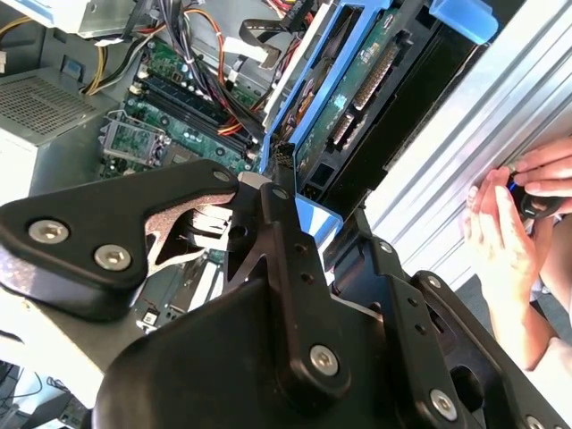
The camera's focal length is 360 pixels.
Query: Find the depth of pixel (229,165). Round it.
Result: about 45 centimeters
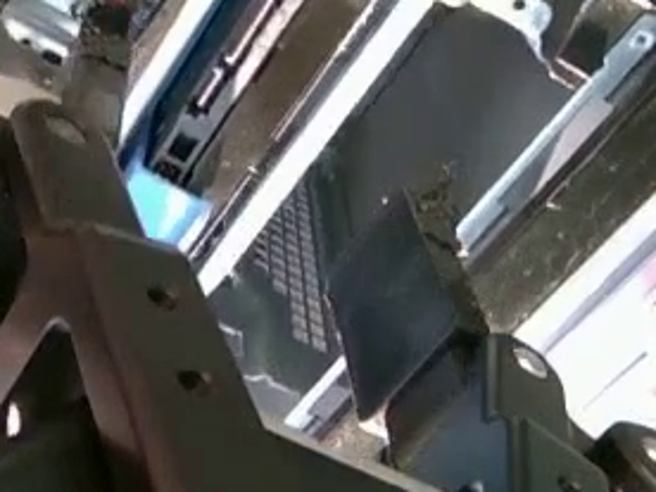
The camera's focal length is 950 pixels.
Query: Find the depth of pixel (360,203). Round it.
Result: about 34 centimeters
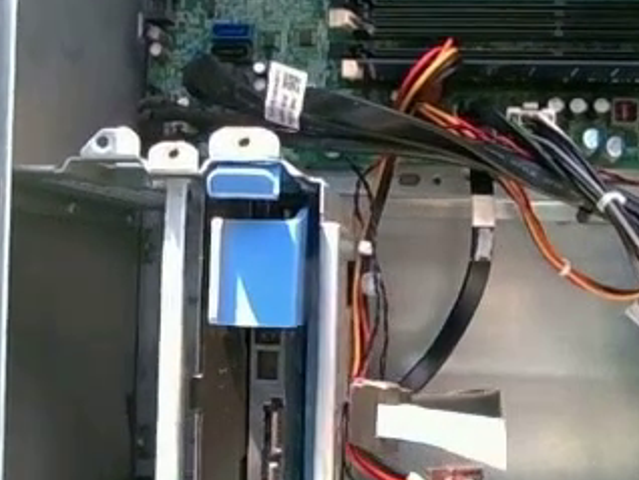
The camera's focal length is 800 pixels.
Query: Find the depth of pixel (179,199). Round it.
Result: about 20 centimeters
